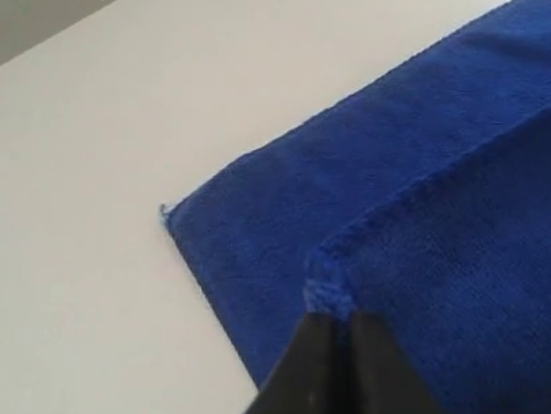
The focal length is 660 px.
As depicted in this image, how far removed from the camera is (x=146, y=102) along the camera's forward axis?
41.5 centimetres

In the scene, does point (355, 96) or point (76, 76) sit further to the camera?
point (76, 76)

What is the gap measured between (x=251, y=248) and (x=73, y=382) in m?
0.102

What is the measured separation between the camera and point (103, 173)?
0.392 m

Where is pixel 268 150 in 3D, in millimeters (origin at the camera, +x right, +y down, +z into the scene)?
(-4, -31, 361)

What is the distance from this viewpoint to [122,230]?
1.197 ft

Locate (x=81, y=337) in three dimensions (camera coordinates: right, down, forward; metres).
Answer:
(-0.093, 0.063, 0.335)

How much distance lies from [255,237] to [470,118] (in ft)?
0.413

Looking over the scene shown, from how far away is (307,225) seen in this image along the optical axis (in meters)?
0.327

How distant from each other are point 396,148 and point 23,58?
0.279 m

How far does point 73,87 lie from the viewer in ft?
1.448

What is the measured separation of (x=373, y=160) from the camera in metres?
0.339

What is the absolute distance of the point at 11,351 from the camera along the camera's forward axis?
342mm

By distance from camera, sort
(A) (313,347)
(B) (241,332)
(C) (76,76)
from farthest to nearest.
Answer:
(C) (76,76) → (B) (241,332) → (A) (313,347)

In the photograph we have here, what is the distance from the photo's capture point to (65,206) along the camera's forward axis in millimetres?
386

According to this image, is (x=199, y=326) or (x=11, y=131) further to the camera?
(x=11, y=131)

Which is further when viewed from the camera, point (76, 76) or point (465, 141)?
point (76, 76)

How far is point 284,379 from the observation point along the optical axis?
0.092m

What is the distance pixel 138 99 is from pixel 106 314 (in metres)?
0.143

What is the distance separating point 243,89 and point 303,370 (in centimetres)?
31.9

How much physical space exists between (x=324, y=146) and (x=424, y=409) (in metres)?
0.276

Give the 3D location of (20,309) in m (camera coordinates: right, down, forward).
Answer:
(-0.128, 0.051, 0.354)

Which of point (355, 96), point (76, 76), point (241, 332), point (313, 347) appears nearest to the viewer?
point (313, 347)
